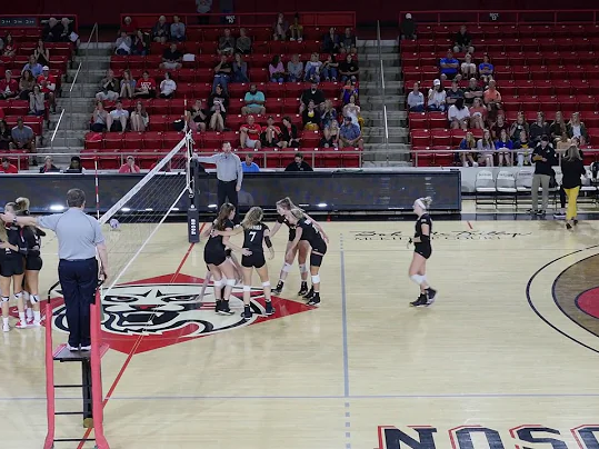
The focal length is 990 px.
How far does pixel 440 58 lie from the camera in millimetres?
32099

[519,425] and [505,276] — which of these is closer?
[519,425]

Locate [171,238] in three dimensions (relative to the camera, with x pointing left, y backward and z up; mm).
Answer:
(2817, -21907, -306)

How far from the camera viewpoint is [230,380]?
12333 millimetres

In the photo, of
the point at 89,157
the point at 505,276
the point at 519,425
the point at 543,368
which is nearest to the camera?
the point at 519,425

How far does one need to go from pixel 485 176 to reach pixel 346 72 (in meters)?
7.21

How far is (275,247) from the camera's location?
20.9m

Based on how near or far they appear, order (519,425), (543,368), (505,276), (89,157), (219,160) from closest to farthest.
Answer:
(519,425) < (543,368) < (505,276) < (219,160) < (89,157)

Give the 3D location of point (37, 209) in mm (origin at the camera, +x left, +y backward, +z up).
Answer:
(6443, -24483, 369)

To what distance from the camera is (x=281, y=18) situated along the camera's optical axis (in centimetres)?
3336

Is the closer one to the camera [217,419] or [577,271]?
[217,419]

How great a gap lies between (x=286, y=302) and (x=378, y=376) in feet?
13.2

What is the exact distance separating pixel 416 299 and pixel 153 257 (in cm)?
604

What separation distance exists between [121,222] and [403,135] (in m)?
10.1

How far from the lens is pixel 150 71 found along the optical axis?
31981mm

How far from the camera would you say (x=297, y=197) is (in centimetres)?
2457

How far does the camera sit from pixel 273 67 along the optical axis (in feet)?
103

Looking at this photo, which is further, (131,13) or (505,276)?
(131,13)

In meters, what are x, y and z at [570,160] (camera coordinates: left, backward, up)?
(-5.97, -21.71, 1.41)

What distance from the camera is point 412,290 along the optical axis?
16.9 metres

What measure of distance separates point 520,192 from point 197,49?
12932mm

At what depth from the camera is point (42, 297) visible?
16.8 meters

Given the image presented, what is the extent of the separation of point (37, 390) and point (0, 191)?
44.6 ft
